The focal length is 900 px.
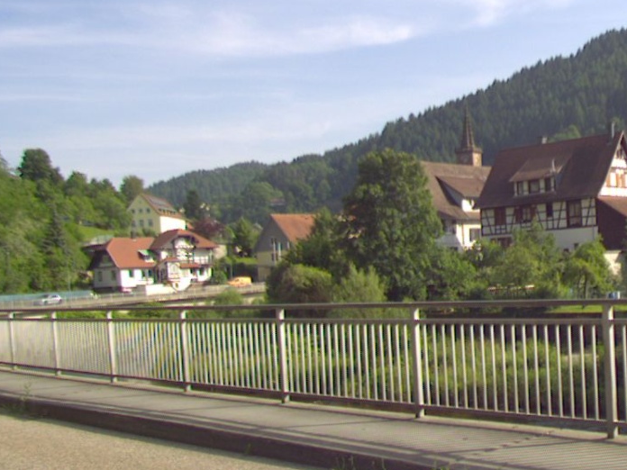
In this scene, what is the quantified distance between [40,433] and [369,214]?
5877cm

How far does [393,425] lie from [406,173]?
58591 mm

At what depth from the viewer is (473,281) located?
67.9 m

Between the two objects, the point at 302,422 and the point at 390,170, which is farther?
the point at 390,170

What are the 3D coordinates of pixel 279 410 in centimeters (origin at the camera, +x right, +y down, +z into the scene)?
(-37, 199, 1062)

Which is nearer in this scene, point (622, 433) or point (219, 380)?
point (622, 433)

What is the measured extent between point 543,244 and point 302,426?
6115 centimetres

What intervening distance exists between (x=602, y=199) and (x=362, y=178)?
77.2 feet

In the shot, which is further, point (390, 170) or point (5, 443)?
point (390, 170)

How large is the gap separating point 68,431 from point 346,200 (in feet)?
184

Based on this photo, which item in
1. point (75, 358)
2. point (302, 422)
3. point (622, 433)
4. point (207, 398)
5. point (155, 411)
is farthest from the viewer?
point (75, 358)

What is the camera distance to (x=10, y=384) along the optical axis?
1642 cm

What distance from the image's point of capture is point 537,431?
789cm

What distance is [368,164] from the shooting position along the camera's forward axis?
67.9m

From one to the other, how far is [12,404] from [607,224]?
68.5m

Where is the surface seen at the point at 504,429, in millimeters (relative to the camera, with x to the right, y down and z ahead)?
(1794, 1767, 8177)

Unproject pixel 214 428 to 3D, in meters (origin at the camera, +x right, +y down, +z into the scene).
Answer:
(-1.00, 1.96, 9.56)

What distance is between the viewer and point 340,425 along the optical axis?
29.9ft

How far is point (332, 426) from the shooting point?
30.4ft

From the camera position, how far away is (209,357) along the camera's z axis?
41.2 feet

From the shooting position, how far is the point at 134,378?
14.2 metres

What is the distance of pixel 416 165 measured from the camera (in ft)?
217

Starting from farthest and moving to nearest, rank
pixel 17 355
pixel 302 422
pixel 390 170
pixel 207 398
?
pixel 390 170 > pixel 17 355 > pixel 207 398 > pixel 302 422
